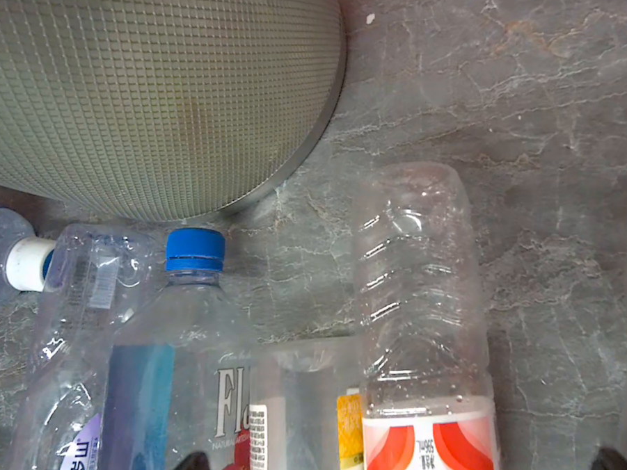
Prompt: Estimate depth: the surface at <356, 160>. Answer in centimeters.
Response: About 29.4 centimeters

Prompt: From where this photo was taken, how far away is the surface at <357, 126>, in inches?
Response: About 11.7 inches

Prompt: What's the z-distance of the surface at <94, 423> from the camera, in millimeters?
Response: About 263 millimeters

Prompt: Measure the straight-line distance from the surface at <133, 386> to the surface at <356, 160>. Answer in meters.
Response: About 0.166 meters

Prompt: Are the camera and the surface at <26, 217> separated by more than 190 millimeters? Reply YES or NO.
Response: YES

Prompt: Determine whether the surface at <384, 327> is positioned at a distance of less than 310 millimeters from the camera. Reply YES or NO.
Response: YES

